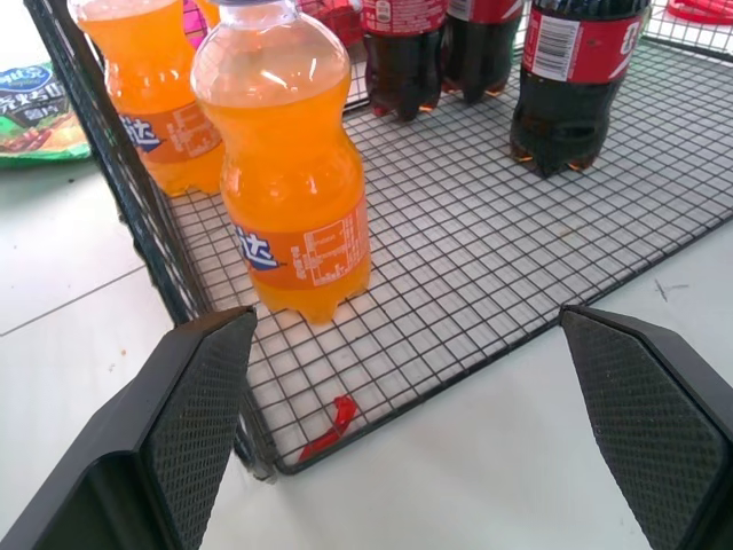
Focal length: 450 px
**Question:** How far is the orange-drink bottle at pixel (x=291, y=171) from me, looking through this camera?
[A] 603 millimetres
[B] 322 millimetres
[C] 92 millimetres
[D] 172 millimetres
**Answer:** [D]

**Question:** Tell me the distance between the spot at (x=712, y=301) and the orange-drink bottle at pixel (x=291, y=171).
[A] 213 millimetres
[B] 100 millimetres
**Answer:** [A]

**Question:** Let me check the distance from the spot at (x=620, y=295) to the spot at (x=298, y=450).
[A] 108 millimetres
[B] 175 millimetres
**Answer:** [B]

**Question:** As seen in the photo, which lies farther from the camera: the spot at (x=598, y=50) or the spot at (x=298, y=450)?
[A] the spot at (x=298, y=450)
[B] the spot at (x=598, y=50)
**Answer:** [B]

**Question:** Given 800 millimetres, is the spot at (x=696, y=68) nearer the camera than that?
[A] No
[B] Yes
**Answer:** [B]

**Question:** Which lies at a shorter distance from the camera: the spot at (x=606, y=322) or the spot at (x=109, y=374)?
[A] the spot at (x=606, y=322)
[B] the spot at (x=109, y=374)
**Answer:** [A]

**Question:** How far are the spot at (x=109, y=374) and the spot at (x=598, y=50) from each other?
[A] 301 millimetres
[B] 598 millimetres
**Answer:** [A]

**Question:** How far back from the lens is the spot at (x=712, y=301)?
[A] 222 millimetres
[B] 458 millimetres
**Answer:** [A]

